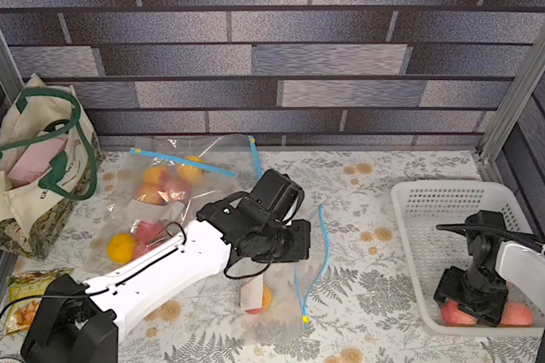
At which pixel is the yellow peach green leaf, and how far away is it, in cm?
(189, 171), 110.1 cm
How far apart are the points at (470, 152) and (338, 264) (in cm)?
52.7
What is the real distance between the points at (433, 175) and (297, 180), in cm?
34.9
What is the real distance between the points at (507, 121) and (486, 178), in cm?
15.4
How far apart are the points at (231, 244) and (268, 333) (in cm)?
40.2
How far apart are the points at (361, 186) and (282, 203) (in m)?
0.545
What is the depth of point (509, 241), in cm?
66.4
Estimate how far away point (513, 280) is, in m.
0.641
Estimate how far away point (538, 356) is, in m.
0.518
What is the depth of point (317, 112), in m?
1.200
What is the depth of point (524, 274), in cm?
60.9
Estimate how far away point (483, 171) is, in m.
1.226
